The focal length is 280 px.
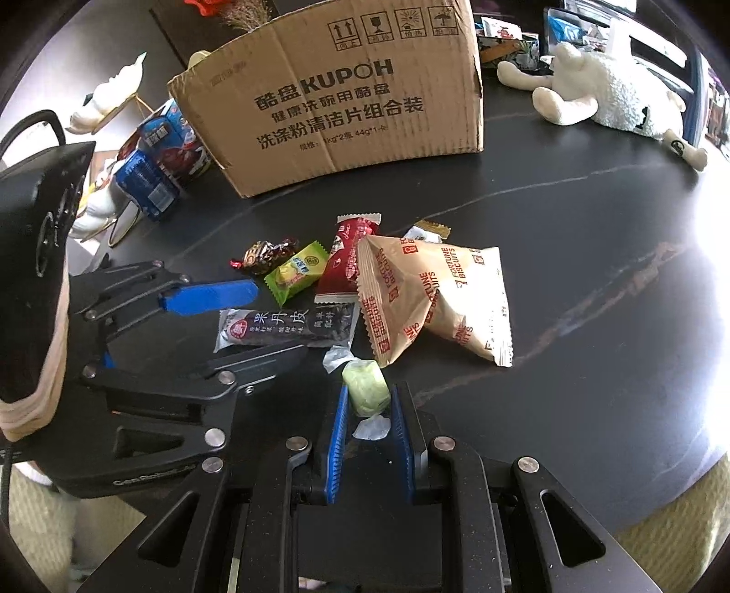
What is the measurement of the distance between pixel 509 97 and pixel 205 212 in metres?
0.41

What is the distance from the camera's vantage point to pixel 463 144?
193mm

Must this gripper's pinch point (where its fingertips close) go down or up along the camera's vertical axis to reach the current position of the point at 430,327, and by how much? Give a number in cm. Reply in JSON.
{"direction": "up", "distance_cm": 3.0}

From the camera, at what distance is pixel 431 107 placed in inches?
6.50

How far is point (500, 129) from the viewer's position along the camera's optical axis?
219mm

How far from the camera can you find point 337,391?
0.363 feet

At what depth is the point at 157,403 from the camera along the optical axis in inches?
3.18

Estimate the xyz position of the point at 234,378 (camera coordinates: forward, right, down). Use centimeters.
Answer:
(10.2, -5.4, 2.6)

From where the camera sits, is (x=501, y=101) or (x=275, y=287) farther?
(x=501, y=101)

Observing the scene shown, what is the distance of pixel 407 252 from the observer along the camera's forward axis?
0.13 meters

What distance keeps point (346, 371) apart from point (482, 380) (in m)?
0.07

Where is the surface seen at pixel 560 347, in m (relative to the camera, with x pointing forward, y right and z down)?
(0.126, 0.103, 0.018)

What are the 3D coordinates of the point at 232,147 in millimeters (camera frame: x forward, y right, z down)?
(192, -119, -145)

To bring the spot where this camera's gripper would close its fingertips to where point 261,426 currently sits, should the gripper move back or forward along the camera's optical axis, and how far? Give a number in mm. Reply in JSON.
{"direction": "forward", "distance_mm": 20}

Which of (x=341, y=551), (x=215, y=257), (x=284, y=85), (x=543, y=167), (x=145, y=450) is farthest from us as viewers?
(x=215, y=257)

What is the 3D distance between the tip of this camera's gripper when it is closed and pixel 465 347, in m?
0.05

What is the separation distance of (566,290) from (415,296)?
0.10m

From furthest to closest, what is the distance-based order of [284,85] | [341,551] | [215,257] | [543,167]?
[215,257]
[543,167]
[284,85]
[341,551]

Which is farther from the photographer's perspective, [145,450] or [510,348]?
[510,348]

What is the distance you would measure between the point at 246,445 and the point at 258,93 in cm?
24.5

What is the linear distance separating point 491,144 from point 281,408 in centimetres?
27.6

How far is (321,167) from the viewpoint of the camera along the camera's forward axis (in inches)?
8.73

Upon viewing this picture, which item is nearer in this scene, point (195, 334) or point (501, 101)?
point (195, 334)

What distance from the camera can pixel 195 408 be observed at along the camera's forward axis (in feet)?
0.29

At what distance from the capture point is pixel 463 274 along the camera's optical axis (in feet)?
0.41

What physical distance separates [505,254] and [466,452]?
0.13 m

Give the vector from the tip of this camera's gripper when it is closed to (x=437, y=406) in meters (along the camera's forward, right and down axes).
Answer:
(0.003, 0.033, 0.009)
